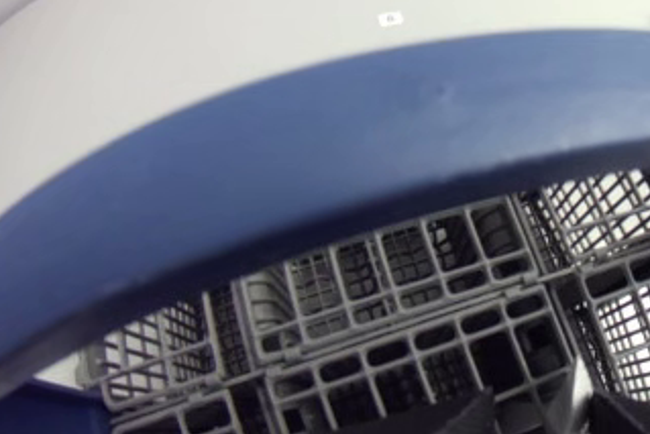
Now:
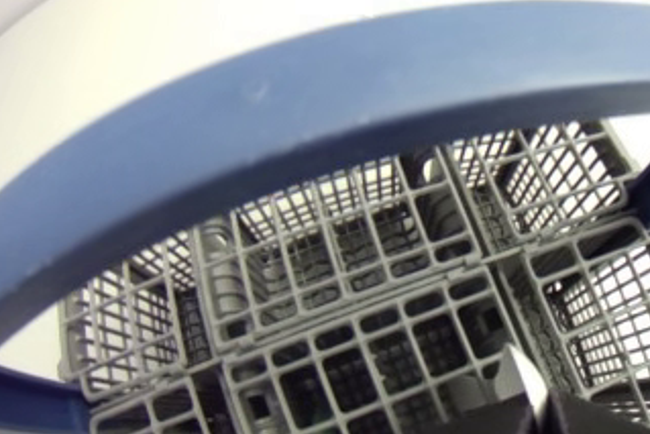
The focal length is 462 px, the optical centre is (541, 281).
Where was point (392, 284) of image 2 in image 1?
[448, 300]
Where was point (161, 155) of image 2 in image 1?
[317, 158]
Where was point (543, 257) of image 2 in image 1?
[594, 278]
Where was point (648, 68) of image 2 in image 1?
out of view
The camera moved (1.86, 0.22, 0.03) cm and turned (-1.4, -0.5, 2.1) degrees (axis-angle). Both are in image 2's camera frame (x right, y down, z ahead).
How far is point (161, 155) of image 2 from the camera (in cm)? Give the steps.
Match in image 1: (317, 158)
Lens distortion: too large to triangulate
Estimated depth ~ 3.2 cm
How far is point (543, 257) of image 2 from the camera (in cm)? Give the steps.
Match in image 1: (594, 278)
Lens distortion: small
Corrected for the turn = (594, 278) rotated by (1.4, 0.5, -2.1) degrees = (598, 265)
Disparity in x = 598 - 543 = 55 px
Pixels from centre = 598 - 541 = 57 px
Depth = (focal length * move right - pixels from centre * move ahead) / disparity = (462 * 1.86 - 57 * 0.03) / 55 = (859.32 - 1.71) / 55 = 857.61 / 55 = 15.6 cm
